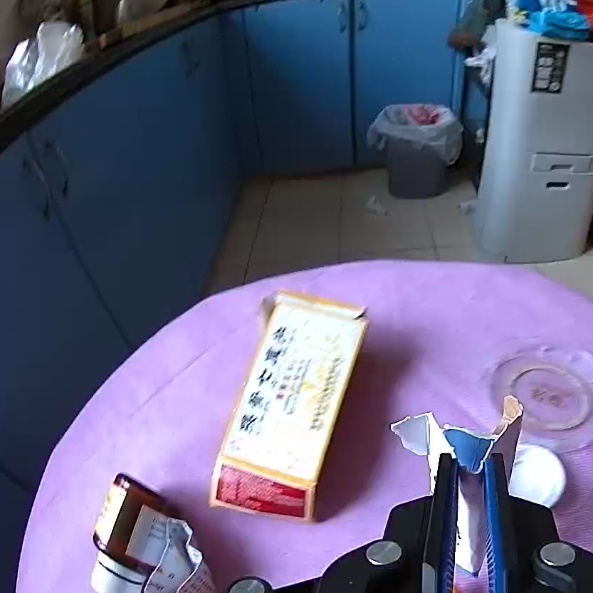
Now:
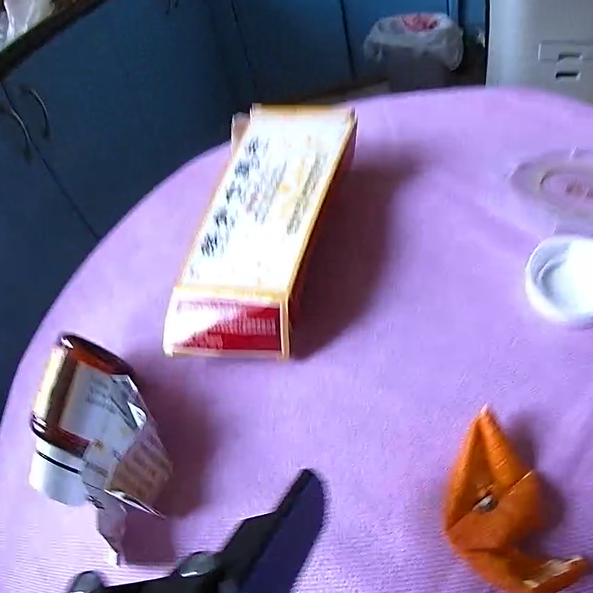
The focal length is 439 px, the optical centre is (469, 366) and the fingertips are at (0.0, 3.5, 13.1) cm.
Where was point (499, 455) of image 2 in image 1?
out of view
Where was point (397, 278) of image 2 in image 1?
[394, 465]
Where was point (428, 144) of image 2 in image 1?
[425, 331]
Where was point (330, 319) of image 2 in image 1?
[341, 493]
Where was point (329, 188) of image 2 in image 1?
[346, 391]
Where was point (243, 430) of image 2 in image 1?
[273, 569]
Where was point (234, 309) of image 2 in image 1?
[270, 484]
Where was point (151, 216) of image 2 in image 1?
[178, 348]
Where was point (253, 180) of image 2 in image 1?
[282, 370]
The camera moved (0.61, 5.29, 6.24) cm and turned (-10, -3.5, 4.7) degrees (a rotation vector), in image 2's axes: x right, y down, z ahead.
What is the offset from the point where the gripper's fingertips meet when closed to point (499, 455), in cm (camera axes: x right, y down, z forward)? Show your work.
Same point in image 1: out of view, so can't triangulate
Estimated depth: about 13.6 cm
Right of the camera = (x - centre x) * depth / focal length = (499 - 469) * 13.6 / 439 = 0.9 cm
Down from the camera = (y - centre y) * depth / focal length = (455 - 366) * 13.6 / 439 = 2.8 cm
From the fingertips = (right, down, depth) - fingertips = (0.9, 2.8, 13.6) - (0.0, 3.5, 13.1) = (0.9, -0.7, 0.5) cm
Would closing now pinch that exact spot? maybe
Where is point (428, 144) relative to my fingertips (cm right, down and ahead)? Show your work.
Same point in image 1: (425, 331)
Lens distortion: too large to triangulate
Estimated depth: about 22.3 cm
Right of the camera: about -2.3 cm
Down from the camera: about -12.4 cm
From the fingertips = (right, down, depth) - fingertips = (-2.3, -12.4, 22.3) - (0.0, 3.5, 13.1) = (-2.3, -15.9, 9.2) cm
Would closing now pinch that exact spot? no
